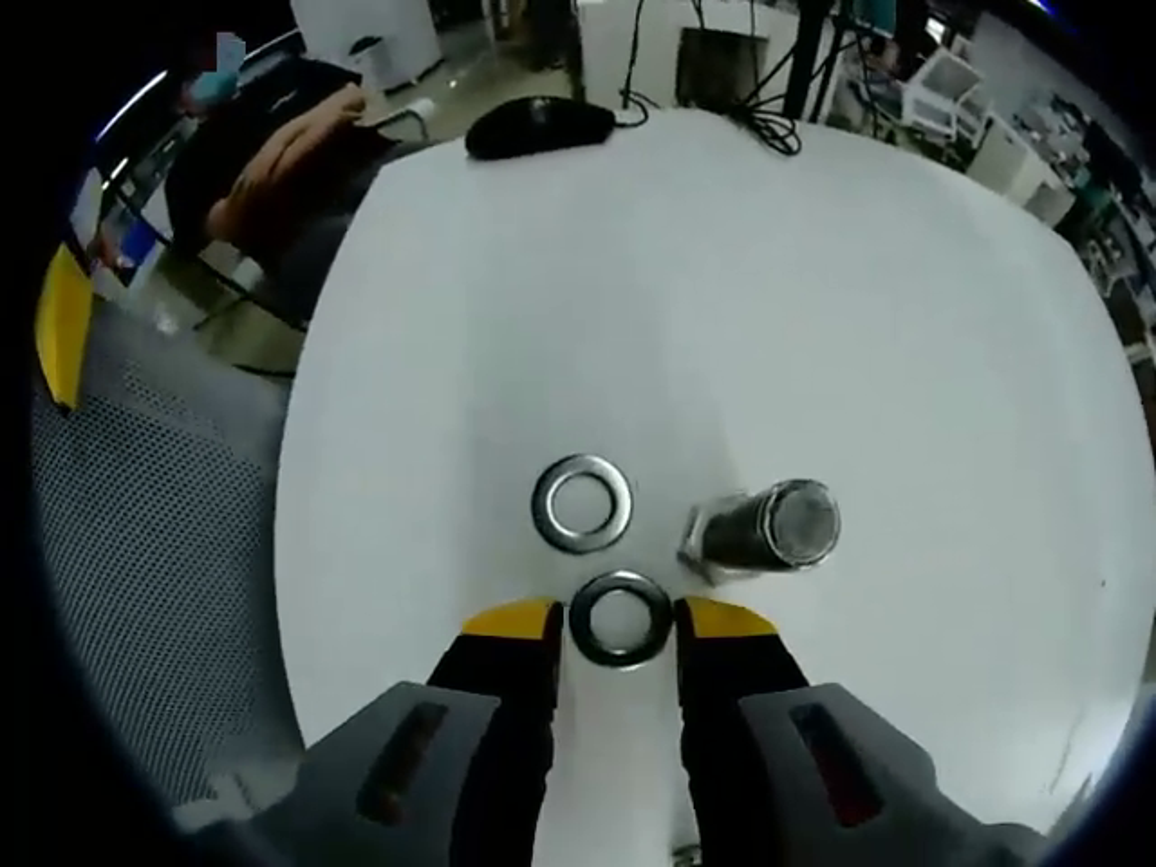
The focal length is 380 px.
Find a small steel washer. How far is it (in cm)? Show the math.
Location: (596, 468)
Endpoints: (531, 504), (631, 504)
Span in the image = 631 − 531 = 100 px
Actual span ≈ 3.6 cm
Depth = focal length × actual span / span in the image = 380 × 3.6 / 100 = 13.7 cm
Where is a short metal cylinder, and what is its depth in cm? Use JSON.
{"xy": [784, 528], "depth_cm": 6.6}
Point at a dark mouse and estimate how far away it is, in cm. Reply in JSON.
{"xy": [531, 125], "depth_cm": 20.6}
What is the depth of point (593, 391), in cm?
15.3
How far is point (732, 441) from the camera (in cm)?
14.2
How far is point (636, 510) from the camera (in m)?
0.14
